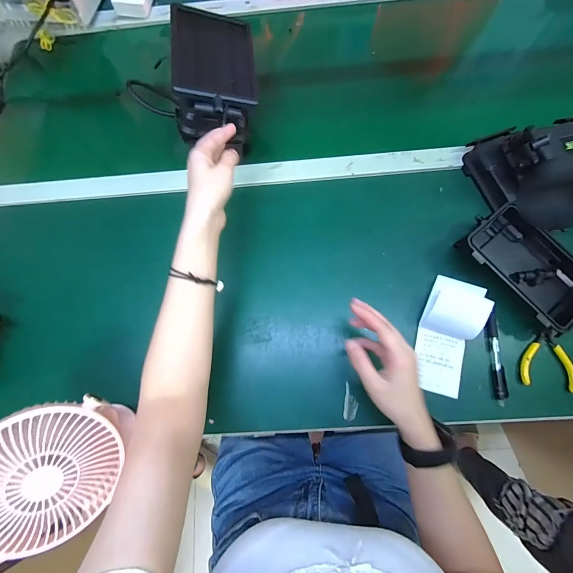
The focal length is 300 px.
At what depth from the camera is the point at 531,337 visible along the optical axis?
0.433m

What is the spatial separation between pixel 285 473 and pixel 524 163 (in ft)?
2.014

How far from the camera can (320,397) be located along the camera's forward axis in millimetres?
431

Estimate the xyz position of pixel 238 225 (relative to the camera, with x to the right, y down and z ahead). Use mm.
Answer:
(-83, -106, 524)

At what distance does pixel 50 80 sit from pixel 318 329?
91.5 centimetres

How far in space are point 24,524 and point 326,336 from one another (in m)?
0.400

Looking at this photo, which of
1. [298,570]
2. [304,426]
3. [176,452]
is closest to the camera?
[298,570]

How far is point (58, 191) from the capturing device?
21.87 inches

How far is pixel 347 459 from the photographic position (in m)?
0.553

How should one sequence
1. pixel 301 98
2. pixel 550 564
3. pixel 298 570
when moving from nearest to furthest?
pixel 298 570 < pixel 550 564 < pixel 301 98

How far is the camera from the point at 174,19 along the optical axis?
42.9 cm

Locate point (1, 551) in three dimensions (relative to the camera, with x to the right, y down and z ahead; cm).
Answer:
(-28.9, 26.8, 30.7)

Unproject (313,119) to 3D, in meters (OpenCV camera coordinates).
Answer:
(0.092, -0.561, 1.017)

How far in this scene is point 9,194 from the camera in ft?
1.786

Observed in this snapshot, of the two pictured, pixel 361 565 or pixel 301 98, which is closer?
pixel 361 565

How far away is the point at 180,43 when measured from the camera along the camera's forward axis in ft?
1.358

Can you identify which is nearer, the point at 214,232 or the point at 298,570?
the point at 298,570

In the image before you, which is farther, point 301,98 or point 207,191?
point 301,98

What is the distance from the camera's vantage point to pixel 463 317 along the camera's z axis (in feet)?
1.392

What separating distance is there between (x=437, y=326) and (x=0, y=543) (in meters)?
0.566

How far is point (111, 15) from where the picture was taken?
656mm

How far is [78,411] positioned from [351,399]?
13.30 inches

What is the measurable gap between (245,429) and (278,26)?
1.037 metres
